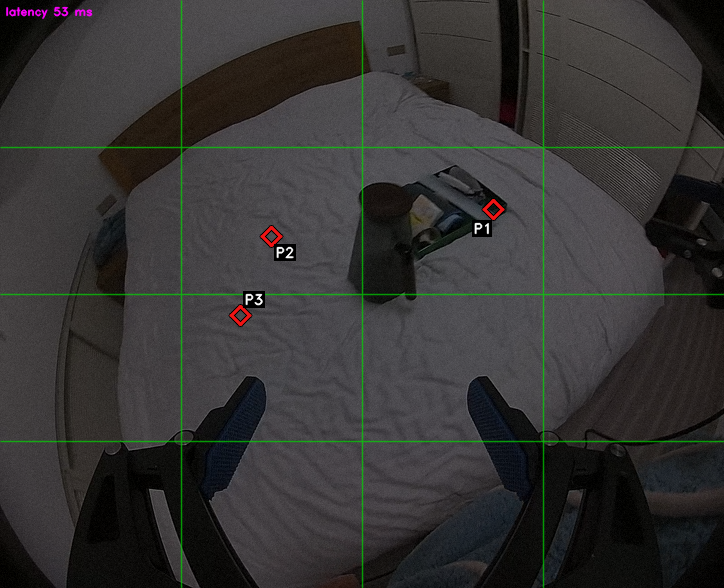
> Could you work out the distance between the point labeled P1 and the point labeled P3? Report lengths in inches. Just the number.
26.4
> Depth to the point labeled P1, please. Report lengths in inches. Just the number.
24.4
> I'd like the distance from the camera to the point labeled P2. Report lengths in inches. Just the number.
28.1
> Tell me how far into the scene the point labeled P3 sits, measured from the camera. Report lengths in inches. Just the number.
23.6
